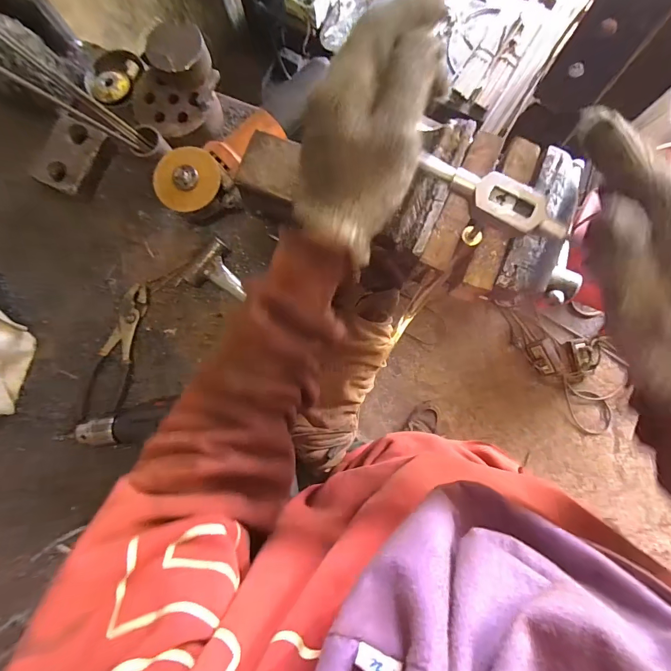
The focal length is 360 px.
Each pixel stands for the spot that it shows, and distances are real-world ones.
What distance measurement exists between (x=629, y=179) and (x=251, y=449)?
0.296 meters

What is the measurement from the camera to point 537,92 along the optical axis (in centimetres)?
82.3

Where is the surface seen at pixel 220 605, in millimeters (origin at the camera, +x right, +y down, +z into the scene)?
(-63, 148, 199)

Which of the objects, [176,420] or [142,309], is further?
[142,309]

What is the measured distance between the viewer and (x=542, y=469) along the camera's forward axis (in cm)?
123.3

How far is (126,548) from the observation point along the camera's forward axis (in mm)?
196

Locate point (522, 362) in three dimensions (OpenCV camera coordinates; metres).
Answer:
(0.641, 0.094, 1.246)

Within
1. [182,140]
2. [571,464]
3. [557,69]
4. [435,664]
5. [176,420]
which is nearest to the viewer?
[435,664]

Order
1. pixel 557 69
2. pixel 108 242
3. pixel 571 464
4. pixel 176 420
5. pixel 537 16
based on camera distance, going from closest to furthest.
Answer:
pixel 176 420 < pixel 108 242 < pixel 557 69 < pixel 537 16 < pixel 571 464

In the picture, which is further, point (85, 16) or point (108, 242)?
point (85, 16)

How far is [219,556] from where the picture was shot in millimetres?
223

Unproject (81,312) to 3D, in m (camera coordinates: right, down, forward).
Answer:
(-0.346, -0.032, 0.496)

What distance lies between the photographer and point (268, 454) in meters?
0.284

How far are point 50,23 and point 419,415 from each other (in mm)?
1195

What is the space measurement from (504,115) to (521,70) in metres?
0.116

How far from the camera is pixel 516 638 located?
0.145 meters

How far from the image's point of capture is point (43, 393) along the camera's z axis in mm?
473

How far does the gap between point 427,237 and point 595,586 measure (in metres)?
0.248

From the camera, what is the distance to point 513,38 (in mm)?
945

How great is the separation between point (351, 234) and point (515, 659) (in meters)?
0.226

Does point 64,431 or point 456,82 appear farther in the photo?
point 456,82

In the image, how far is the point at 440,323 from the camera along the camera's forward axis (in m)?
1.313

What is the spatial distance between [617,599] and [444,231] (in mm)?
255
